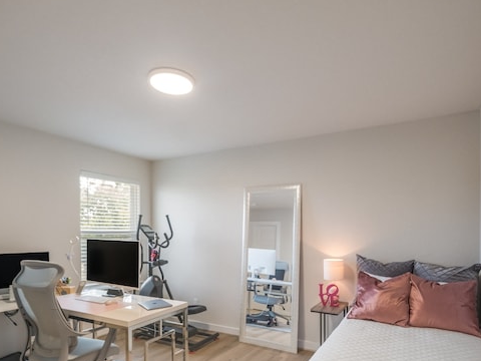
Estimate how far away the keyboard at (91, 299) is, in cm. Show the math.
Opposite edges: (76, 298), (110, 300)
Physical size ≈ 30.9 cm
Size in pixels = √((110 - 76)² + (300 - 298)²) = 34 px
Focal length ≈ 300 px
Distance = focal length · physical size / size in pixels = 300 · 30.9 / 34 = 272.6 cm
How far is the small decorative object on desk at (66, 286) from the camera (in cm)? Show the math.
Opposite edges: (56, 285), (79, 285)
Physical size ≈ 23.8 cm
Size in pixels = 79 - 56 = 23 px
Distance = focal length · physical size / size in pixels = 300 · 23.8 / 23 = 310.4 cm
